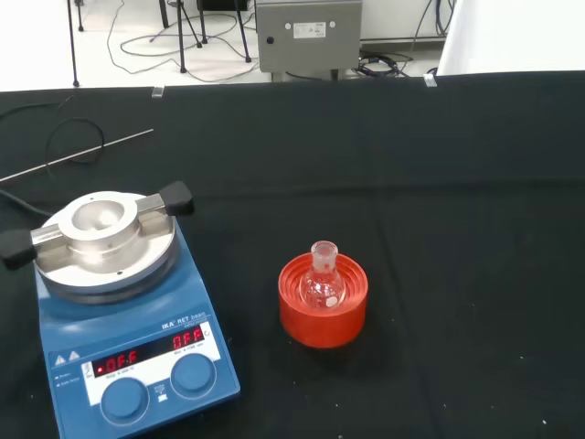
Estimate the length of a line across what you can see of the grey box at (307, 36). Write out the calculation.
Actual size ≈ 41.6 cm
Opposite edges: (258, 36), (359, 36)
Size in the image = 359 − 258 = 101 px
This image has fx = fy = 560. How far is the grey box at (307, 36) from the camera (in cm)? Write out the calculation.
Distance = focal length × actual size / size in the image = 560 × 41.6 / 101 = 230.7 cm
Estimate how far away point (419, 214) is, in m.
0.74
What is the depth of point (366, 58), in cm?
279.3
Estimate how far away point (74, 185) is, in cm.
80.8
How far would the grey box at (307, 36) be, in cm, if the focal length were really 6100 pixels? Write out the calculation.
Distance = focal length × actual size / size in the image = 6100 × 41.6 / 101 = 2512.5 cm
